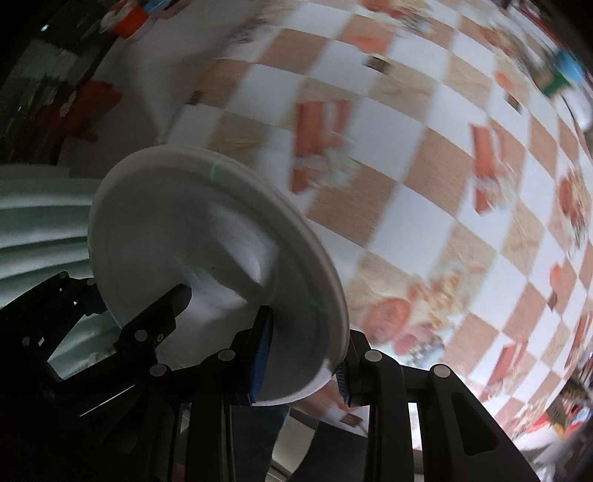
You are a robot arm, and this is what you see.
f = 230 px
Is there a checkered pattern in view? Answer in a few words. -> Yes, there is.
hey which is further back, the spot at 209,126 or the checkered table near 426,178 -> The spot at 209,126.
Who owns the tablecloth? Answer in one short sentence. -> The photo can't tell who owns it.
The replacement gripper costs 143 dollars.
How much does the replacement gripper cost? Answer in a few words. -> 143 dollars
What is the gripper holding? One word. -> Bowl
